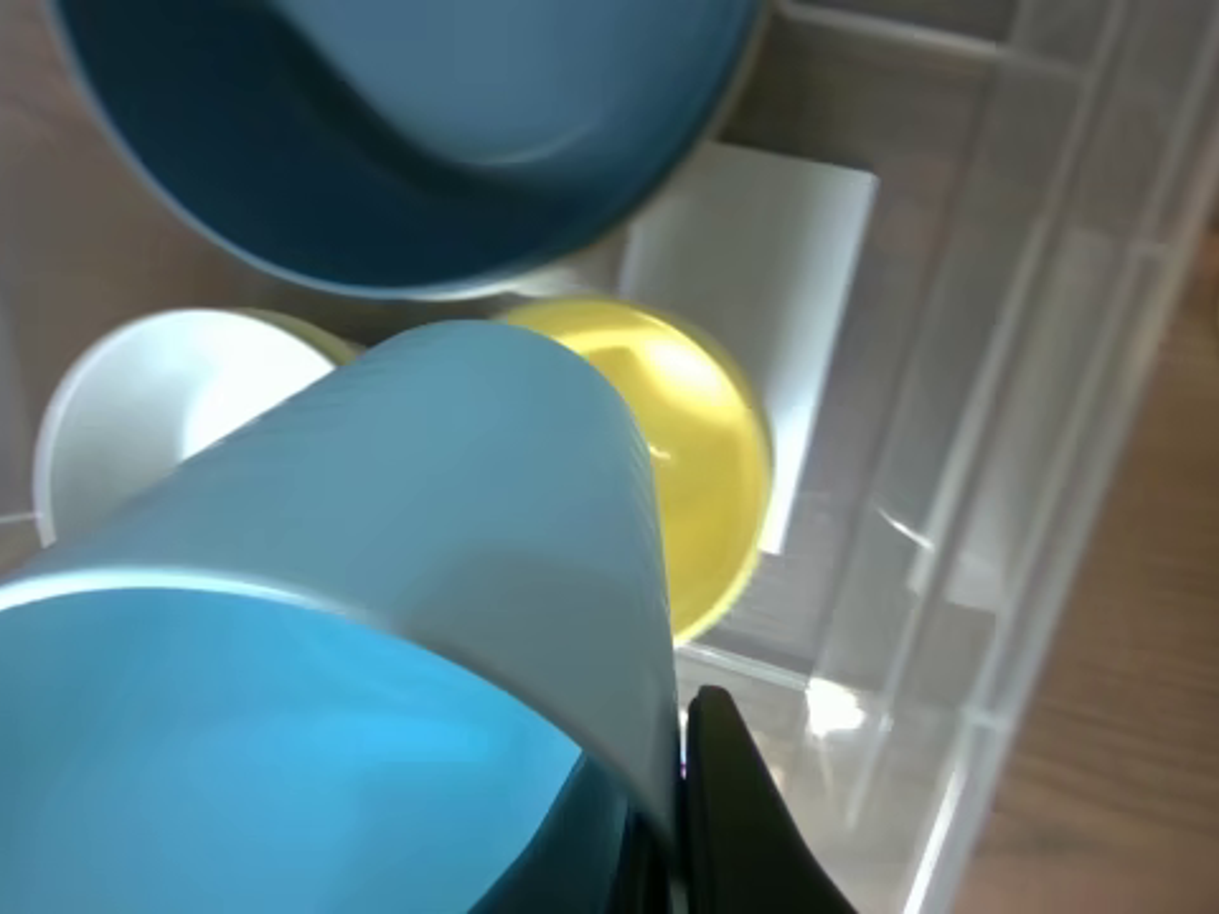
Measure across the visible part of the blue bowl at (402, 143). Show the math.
Real size ≈ 13.6 cm
Opposite edges: (125, 148), (689, 148)
Size in pixels = 689 - 125 = 564 px
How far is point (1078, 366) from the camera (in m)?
0.252
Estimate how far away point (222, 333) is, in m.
0.243
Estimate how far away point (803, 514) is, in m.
0.274
